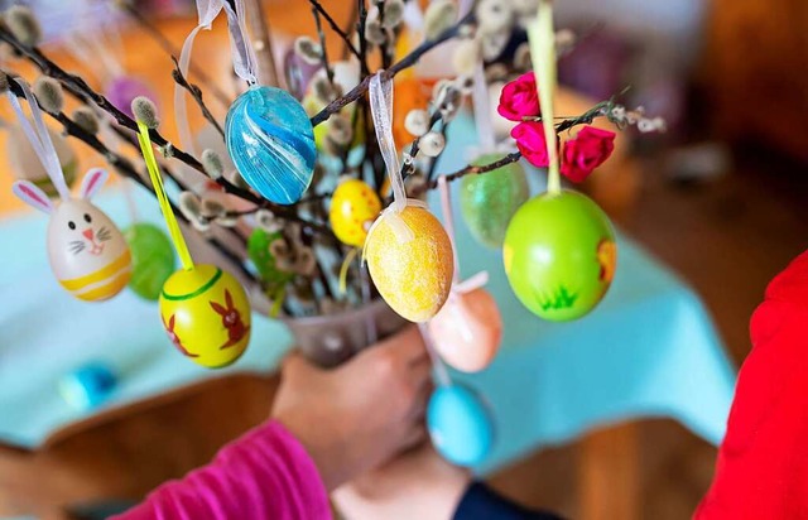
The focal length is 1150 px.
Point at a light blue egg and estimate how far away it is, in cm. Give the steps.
Pixel: (272, 143)
Edges: (251, 87), (292, 202)
Apparent size = √((292 - 251)² + (202 - 87)²) = 122 px
True size ≈ 5.5 cm
Depth = focal length × true size / apparent size = 1150 × 5.5 / 122 = 51.8 cm
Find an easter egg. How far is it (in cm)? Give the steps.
Pixel: (559, 255)
Edges: (559, 193), (559, 321)
Apparent size = 321 - 193 = 128 px
True size ≈ 5.8 cm
Depth = focal length × true size / apparent size = 1150 × 5.8 / 128 = 52.1 cm
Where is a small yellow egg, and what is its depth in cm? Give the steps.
Pixel: (410, 261)
Edges: (392, 208), (424, 321)
Apparent size = √((424 - 392)² + (321 - 208)²) = 117 px
True size ≈ 5.4 cm
Depth = focal length × true size / apparent size = 1150 × 5.4 / 117 = 53.1 cm
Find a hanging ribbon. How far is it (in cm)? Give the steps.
Pixel: (389, 157)
Edges: (378, 72), (400, 241)
Apparent size = √((400 - 378)² + (241 - 72)²) = 170 px
True size ≈ 7.4 cm
Depth = focal length × true size / apparent size = 1150 × 7.4 / 170 = 50.1 cm
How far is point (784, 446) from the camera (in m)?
0.538
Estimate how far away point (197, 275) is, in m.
0.570
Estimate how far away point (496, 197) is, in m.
0.610
